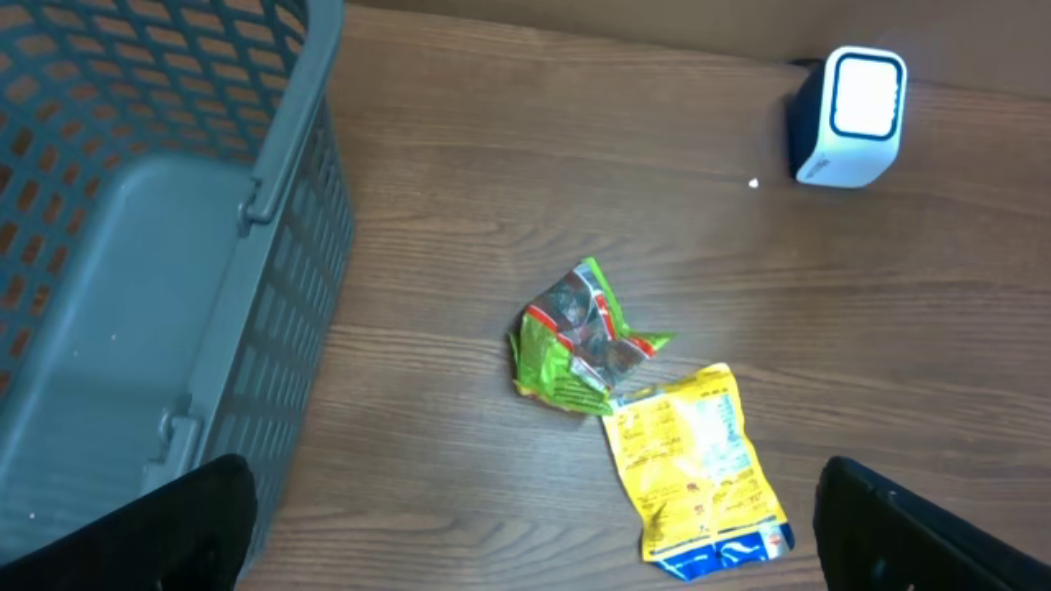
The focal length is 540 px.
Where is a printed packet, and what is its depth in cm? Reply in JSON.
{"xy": [698, 490], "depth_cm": 47.7}
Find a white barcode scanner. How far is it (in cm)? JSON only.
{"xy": [848, 104], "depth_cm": 54.6}
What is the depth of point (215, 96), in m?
0.411
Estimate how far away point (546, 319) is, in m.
0.476
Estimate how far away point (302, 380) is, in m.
0.424
